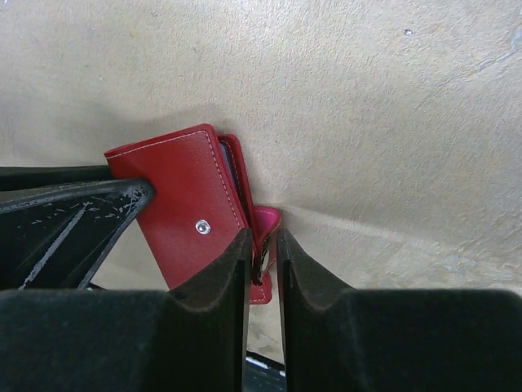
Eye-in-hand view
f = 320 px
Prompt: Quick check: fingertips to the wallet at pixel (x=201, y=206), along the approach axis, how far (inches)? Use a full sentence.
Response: Depth-wise, along the approach, the wallet at pixel (x=201, y=206) lies in front of the fingers by 0.8 inches.

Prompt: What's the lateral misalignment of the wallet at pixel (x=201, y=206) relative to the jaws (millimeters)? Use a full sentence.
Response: For the fingers to line up with the wallet at pixel (x=201, y=206), the hand should shift 32 millimeters left.

